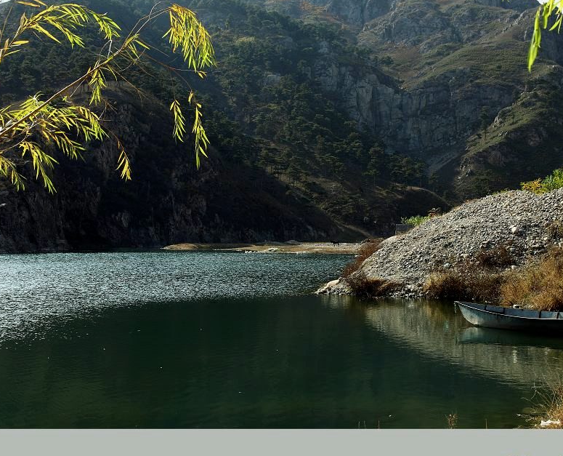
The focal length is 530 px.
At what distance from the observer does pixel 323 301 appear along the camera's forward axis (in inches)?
1404

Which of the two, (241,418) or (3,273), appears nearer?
(241,418)

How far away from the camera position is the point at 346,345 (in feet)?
73.6

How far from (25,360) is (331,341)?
12.1m

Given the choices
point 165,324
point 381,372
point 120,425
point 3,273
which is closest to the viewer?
point 120,425

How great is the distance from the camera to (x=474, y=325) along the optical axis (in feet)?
84.4

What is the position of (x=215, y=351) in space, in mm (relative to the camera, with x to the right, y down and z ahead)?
(-2684, 5029, 21961)

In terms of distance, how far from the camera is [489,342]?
74.4 ft

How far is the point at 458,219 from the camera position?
38655 mm

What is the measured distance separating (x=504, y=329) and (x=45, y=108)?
2257cm

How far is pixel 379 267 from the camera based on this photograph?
128 feet

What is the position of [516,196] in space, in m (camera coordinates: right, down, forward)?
(16.85, -2.29, 37.52)

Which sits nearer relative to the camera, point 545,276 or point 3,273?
point 545,276

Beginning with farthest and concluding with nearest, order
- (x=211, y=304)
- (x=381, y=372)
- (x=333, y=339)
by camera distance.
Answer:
1. (x=211, y=304)
2. (x=333, y=339)
3. (x=381, y=372)

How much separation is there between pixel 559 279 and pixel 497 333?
5.10 m

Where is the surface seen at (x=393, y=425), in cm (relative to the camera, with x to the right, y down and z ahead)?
(274, 483, 1304)

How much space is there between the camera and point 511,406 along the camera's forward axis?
46.4 ft

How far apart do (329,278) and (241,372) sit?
31418 mm

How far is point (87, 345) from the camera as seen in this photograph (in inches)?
905

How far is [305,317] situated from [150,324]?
8262 mm

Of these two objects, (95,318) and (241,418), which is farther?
(95,318)

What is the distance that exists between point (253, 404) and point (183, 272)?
1675 inches

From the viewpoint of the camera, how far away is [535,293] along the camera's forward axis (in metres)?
27.4
